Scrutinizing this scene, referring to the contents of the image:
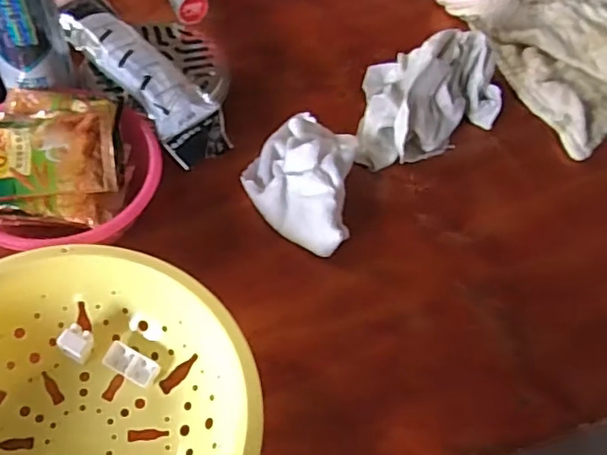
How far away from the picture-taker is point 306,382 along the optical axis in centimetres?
44.0

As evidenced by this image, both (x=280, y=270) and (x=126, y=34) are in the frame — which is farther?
(x=126, y=34)

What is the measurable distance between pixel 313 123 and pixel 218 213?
13.4 cm

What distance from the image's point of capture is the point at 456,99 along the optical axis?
59.1cm

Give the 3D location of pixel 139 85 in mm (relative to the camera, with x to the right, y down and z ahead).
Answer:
(-150, -125, 530)

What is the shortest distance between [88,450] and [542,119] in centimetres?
53.7

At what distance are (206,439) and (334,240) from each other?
0.194m

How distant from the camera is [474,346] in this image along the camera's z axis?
47.5 centimetres

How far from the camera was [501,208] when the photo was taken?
55.8cm

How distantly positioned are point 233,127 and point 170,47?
101mm

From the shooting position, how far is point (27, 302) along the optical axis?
0.417 m

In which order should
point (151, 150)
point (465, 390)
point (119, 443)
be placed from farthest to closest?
point (151, 150)
point (465, 390)
point (119, 443)

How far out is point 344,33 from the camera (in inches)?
27.24

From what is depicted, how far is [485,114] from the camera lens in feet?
2.023

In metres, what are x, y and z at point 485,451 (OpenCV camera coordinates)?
(0.135, 0.169, 0.426)

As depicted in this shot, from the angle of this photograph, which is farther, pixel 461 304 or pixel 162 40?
pixel 162 40

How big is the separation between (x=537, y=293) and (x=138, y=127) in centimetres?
37.2

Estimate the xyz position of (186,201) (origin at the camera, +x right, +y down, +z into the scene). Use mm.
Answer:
(-109, -22, 528)

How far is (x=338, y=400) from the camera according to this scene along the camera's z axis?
43.1 cm

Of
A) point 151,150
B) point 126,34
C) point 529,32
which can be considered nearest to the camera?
point 151,150

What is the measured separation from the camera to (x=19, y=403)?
403 millimetres

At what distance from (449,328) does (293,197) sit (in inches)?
6.82

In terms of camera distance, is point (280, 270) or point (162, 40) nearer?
point (280, 270)
